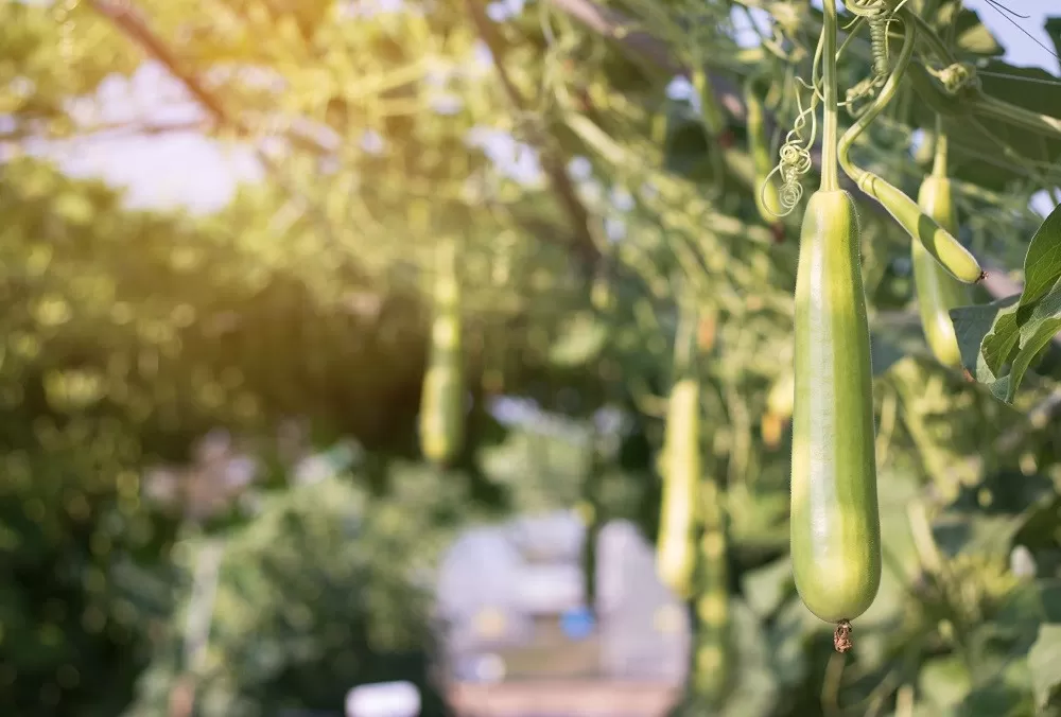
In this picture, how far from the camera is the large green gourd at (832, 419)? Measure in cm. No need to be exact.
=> The large green gourd at (832, 419) appears at a camera distance of 109 centimeters.
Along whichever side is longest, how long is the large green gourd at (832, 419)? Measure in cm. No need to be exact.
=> Based on the photo, the length of the large green gourd at (832, 419) is estimated at 29 centimeters.
